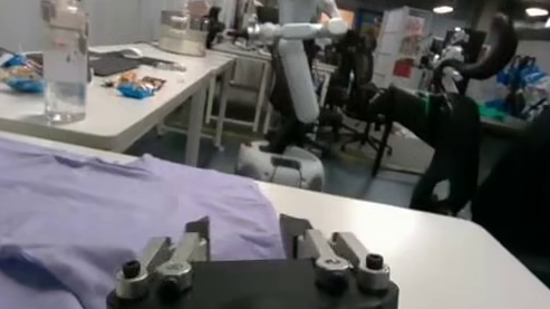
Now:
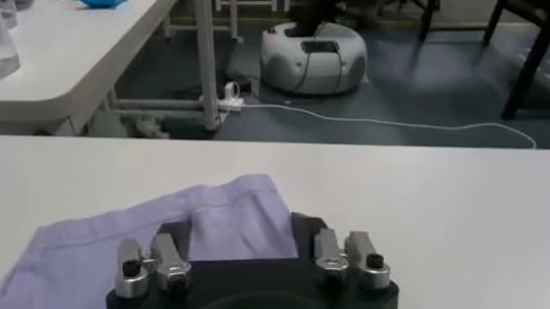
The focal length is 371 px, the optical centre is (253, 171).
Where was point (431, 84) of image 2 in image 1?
hidden
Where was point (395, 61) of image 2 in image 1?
[349, 187]
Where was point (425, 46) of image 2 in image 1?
[376, 180]
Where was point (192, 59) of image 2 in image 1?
[179, 158]
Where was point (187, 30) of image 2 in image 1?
[178, 133]
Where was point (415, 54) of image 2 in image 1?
[367, 184]
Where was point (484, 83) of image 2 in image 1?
hidden
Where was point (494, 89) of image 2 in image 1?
hidden
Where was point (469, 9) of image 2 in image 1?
[413, 159]
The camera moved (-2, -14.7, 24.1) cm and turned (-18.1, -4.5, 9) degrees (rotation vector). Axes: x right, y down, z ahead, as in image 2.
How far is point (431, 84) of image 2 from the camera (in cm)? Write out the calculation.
Match in image 1: hidden, so can't triangulate
Estimated depth ≈ 185.9 cm
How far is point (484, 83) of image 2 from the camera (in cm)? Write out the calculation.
Match in image 1: hidden, so can't triangulate
Estimated depth ≈ 187.0 cm
